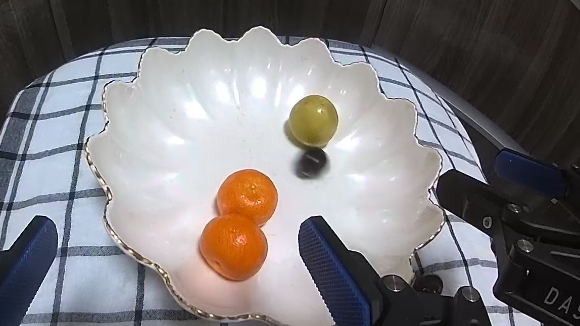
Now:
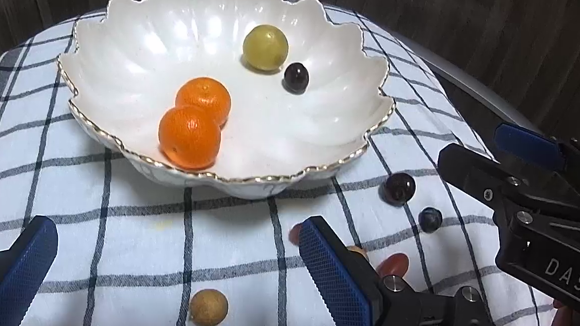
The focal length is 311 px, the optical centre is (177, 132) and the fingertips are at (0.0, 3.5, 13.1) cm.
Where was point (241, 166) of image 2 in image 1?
[285, 272]
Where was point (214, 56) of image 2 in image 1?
[257, 124]
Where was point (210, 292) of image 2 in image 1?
out of view
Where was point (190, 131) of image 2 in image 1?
[235, 248]
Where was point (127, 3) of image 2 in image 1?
[163, 57]
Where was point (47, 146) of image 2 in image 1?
[73, 229]
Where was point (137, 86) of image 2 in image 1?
[173, 162]
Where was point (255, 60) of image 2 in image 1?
[303, 137]
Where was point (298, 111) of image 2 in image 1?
[344, 201]
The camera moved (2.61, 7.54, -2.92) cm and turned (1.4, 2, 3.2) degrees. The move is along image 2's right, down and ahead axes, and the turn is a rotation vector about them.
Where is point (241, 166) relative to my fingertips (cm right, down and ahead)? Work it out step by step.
Match in image 1: (285, 272)
Lens distortion: too large to triangulate
Depth by eye ≈ 23.0 cm
Right of the camera = (x − centre x) × depth / focal length = (241 − 177) × 23.0 / 311 = 4.7 cm
Down from the camera = (y − centre y) × depth / focal length = (166 − 132) × 23.0 / 311 = 2.5 cm
From the fingertips = (right, down, depth) − fingertips = (4.7, 2.5, 23.0) − (0.0, 3.5, 13.1) = (4.7, -1.0, 9.9) cm
Would closing now pinch that exact spot? no
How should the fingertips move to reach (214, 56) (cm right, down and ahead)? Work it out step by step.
Match in image 1: (257, 124)
Lens distortion: small
Without the rotation = (257, 124) rotated by (-1.4, -2, -3.2) degrees = (245, 128)
Disparity in y = 128 − 56 = 72 px
Pixels from centre = 128 − 132 = -4 px
Depth = (focal length × move down − pixels from centre × move ahead) / disparity = (311 × 7.54 − (-4) × (-2.92)) / 72 = (2344.94 − 11.68) / 72 = 2333.26 / 72 = 32.4 cm
Right of the camera ≈ 4.0 cm
Down from the camera ≈ -8.1 cm
From the fingertips = (right, down, depth) − fingertips = (4.0, -8.1, 32.4) − (0.0, 3.5, 13.1) = (4.0, -11.6, 19.3) cm
Would closing now pinch that exact spot? no
